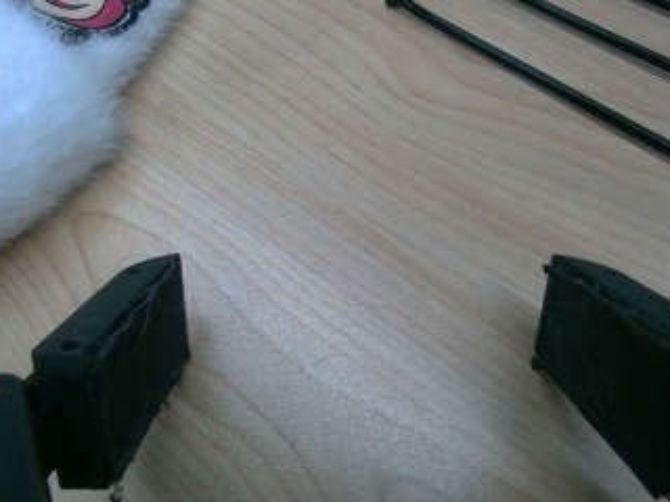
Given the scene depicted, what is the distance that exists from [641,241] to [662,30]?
9.0 cm

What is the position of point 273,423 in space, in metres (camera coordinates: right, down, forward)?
(-0.013, 0.036, 0.094)

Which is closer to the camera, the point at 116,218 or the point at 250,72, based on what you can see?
the point at 116,218

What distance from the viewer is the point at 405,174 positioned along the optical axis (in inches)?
4.97

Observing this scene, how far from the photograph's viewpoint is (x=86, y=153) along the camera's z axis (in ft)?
0.42

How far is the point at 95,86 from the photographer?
13.6 centimetres

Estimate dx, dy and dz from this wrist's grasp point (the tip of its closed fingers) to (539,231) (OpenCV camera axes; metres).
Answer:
(0.047, -0.014, 0.006)

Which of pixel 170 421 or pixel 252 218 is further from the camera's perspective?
pixel 252 218

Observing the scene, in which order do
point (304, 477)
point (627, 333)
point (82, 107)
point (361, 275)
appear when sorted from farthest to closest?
point (82, 107) → point (361, 275) → point (304, 477) → point (627, 333)

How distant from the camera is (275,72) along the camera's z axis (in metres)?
0.15

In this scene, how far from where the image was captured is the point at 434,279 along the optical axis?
0.364 ft

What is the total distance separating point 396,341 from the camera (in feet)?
0.34

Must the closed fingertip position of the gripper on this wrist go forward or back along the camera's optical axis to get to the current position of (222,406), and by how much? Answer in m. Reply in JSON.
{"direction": "back", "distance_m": 0.017}

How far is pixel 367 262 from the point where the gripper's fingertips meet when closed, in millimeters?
6

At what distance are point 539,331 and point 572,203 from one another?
43 mm

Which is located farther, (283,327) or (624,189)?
(624,189)

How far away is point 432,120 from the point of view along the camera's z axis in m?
0.14

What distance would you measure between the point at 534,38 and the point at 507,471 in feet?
0.45

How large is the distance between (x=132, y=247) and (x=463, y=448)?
9.0 centimetres

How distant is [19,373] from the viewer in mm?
98

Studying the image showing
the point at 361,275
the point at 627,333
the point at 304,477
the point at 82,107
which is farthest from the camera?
the point at 82,107

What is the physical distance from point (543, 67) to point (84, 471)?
0.527ft

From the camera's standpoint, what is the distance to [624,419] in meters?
0.07

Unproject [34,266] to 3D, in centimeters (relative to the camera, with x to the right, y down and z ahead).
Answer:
(-7.5, 0.4, 11.0)

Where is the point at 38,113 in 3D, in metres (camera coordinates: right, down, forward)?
(-0.084, -0.039, 0.125)

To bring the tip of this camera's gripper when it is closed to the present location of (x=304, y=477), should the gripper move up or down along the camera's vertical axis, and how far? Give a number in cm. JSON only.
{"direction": "down", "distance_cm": 3.6}

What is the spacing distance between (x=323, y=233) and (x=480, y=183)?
0.150ft
